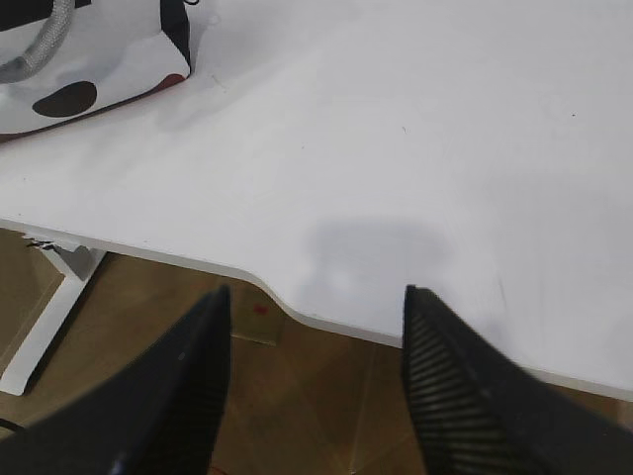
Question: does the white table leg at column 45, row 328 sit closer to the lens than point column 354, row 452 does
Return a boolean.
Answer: false

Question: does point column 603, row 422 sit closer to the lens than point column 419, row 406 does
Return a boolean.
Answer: true

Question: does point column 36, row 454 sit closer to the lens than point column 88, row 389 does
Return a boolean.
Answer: true

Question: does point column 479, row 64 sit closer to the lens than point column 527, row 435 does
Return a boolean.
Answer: false

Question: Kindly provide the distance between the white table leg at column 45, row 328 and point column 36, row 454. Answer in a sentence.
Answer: The estimated distance from point column 36, row 454 to the white table leg at column 45, row 328 is 1324 mm.

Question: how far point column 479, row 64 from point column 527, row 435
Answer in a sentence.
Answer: The vector from point column 479, row 64 to point column 527, row 435 has a length of 500 mm.

